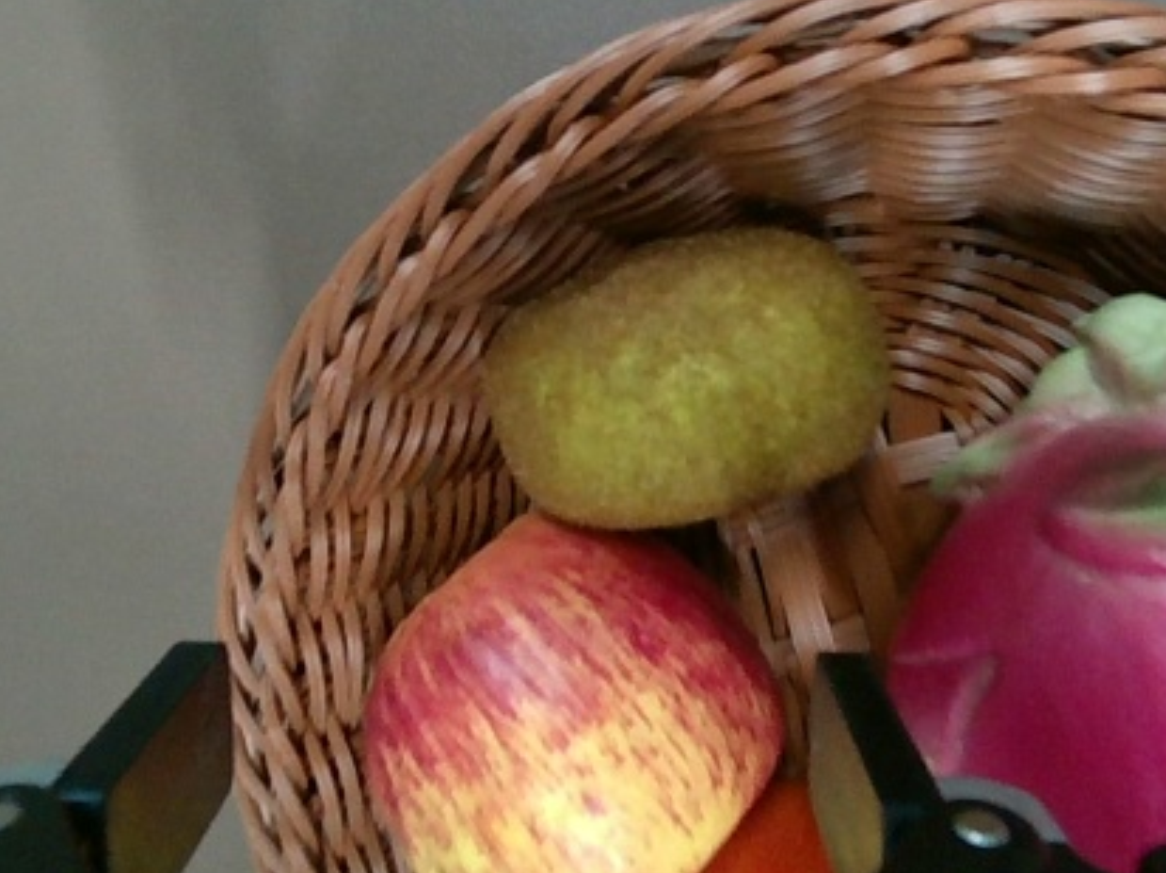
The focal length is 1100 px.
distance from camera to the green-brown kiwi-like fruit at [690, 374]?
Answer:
Somewhere near 0.170 m.
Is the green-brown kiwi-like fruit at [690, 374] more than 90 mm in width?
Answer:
No
